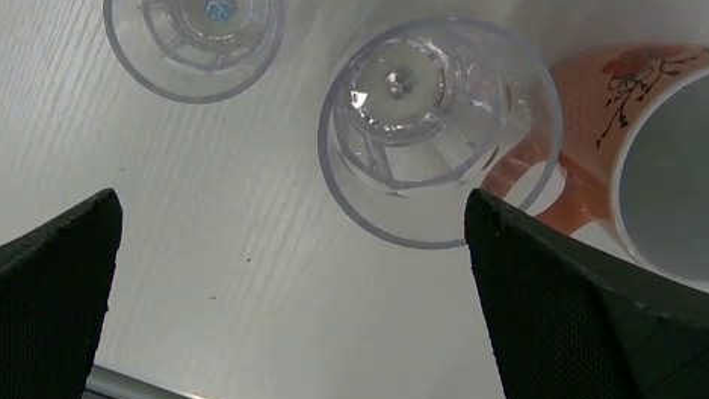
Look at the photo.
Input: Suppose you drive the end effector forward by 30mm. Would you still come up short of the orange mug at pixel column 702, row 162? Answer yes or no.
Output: Yes
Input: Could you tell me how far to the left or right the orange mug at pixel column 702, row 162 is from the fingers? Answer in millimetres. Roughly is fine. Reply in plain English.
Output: 172mm to the right to line up with the orange mug at pixel column 702, row 162.
